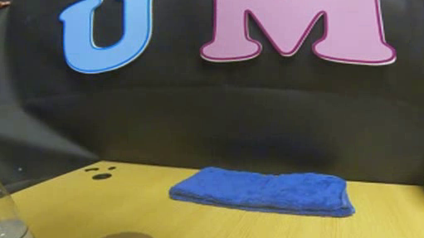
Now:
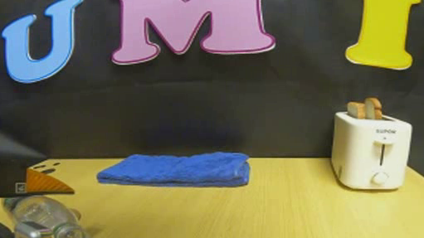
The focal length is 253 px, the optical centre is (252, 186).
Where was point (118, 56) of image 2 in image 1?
[208, 51]
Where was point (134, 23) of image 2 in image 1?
[230, 15]
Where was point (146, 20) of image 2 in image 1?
[246, 12]
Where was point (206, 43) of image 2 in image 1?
[318, 47]
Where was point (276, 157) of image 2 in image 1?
[367, 181]
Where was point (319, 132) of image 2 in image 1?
[419, 158]
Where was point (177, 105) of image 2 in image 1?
[272, 116]
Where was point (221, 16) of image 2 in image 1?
[337, 18]
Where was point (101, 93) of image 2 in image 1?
[175, 90]
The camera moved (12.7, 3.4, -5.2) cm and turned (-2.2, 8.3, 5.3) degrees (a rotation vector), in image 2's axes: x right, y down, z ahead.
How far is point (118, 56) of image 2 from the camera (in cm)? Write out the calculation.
Same point in image 1: (208, 51)
Lens distortion: too large to triangulate
Estimated depth ≈ 44.3 cm
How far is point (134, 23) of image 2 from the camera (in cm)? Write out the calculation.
Same point in image 1: (230, 15)
Lens distortion: too large to triangulate
Estimated depth ≈ 38.5 cm
